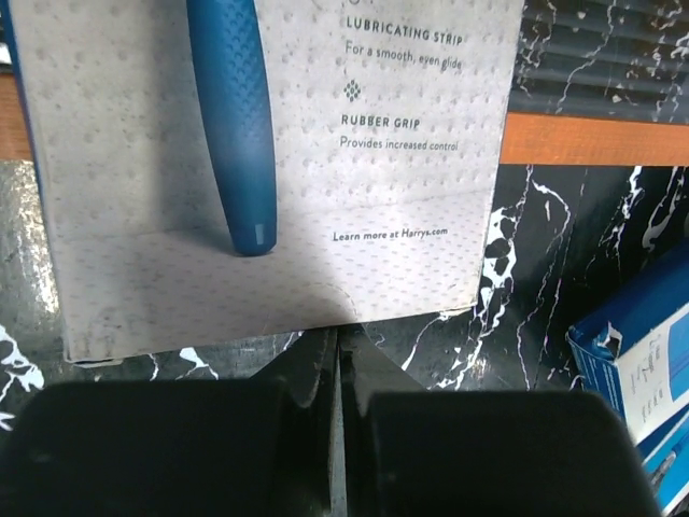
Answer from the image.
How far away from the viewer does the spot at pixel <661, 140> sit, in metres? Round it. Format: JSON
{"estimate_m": 0.20}

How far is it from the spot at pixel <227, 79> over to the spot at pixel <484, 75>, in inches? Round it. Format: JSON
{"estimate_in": 3}

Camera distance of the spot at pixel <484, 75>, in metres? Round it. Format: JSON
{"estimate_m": 0.11}

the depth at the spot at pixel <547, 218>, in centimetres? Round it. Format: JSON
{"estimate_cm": 22}

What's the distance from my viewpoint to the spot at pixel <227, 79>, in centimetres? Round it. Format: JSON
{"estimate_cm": 8}

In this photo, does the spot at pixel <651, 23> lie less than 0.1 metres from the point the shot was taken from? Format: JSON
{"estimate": false}

